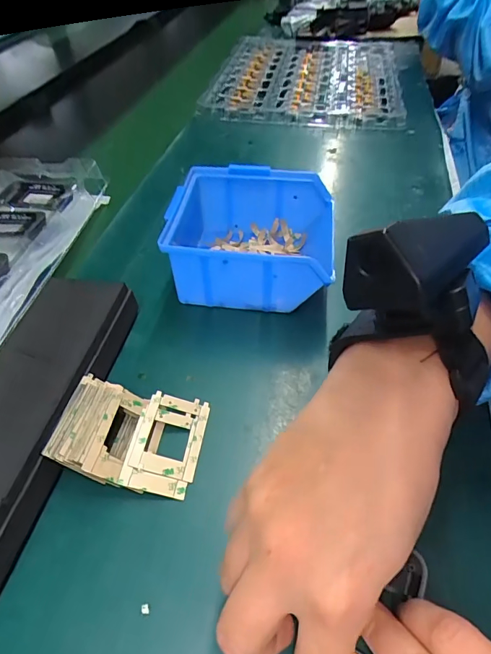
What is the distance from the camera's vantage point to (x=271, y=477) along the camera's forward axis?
17.4cm

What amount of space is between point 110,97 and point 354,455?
4.726 ft

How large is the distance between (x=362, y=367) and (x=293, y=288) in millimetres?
144

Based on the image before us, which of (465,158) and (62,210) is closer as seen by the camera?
(62,210)

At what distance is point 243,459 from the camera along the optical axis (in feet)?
0.850

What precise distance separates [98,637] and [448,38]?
0.833 meters

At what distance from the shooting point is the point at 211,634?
20.2 cm

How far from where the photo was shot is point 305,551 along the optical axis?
14.8 centimetres

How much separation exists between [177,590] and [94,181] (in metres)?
0.366

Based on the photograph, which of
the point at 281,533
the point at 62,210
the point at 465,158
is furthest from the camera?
the point at 465,158

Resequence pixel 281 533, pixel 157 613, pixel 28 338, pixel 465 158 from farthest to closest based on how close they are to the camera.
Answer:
pixel 465 158, pixel 28 338, pixel 157 613, pixel 281 533

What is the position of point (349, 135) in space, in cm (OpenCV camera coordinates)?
(14.6, -26.9, 57.9)

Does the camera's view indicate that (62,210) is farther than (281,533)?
Yes

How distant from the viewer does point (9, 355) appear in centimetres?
27.1

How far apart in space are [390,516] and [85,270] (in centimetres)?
31.5

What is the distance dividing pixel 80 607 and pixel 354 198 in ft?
1.397

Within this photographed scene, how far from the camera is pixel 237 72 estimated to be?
0.654 meters

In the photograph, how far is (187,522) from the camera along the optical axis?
233 mm

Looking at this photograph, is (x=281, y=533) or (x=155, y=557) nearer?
(x=281, y=533)

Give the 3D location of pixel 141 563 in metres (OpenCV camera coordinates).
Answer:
(-0.055, 0.125, 0.218)

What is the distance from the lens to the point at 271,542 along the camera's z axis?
0.153 meters

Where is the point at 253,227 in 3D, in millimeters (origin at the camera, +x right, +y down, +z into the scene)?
(7, -96, 400)

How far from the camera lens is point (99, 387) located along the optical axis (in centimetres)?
26.2
